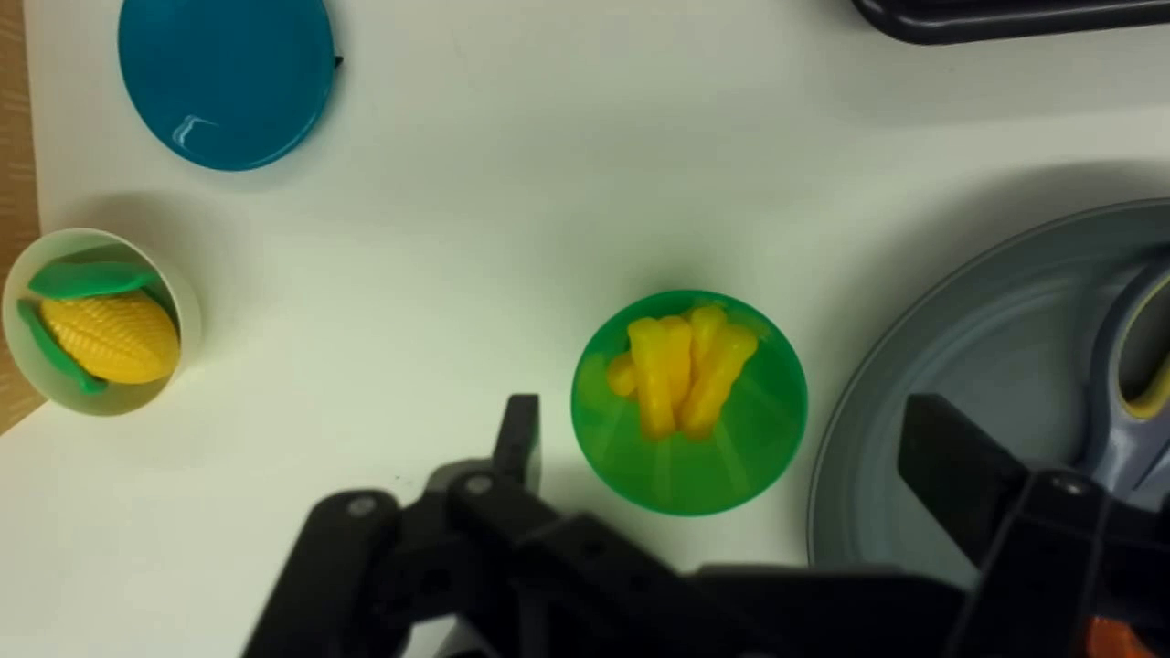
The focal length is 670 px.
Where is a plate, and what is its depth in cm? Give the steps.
Position in the image: (227, 81)
Opposite edges: (124, 85), (334, 85)
Size in the image = 334 - 124 = 210 px
Physical size ~ 9.5 cm
Distance from the camera = focal length * physical size / size in the image = 670 * 9.5 / 210 = 30.3 cm
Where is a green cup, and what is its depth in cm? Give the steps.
Position in the image: (696, 465)
Opposite edges: (570, 403), (807, 403)
Size in the image = 807 - 570 = 237 px
Physical size ~ 8.0 cm
Distance from the camera = focal length * physical size / size in the image = 670 * 8.0 / 237 = 22.6 cm
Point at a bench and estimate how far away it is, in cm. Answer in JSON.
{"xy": [439, 274], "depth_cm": 30.1}
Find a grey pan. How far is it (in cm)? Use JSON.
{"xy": [969, 355], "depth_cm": 27.7}
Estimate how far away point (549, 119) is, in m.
0.285
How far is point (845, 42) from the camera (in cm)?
26.9
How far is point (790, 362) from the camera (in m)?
0.227
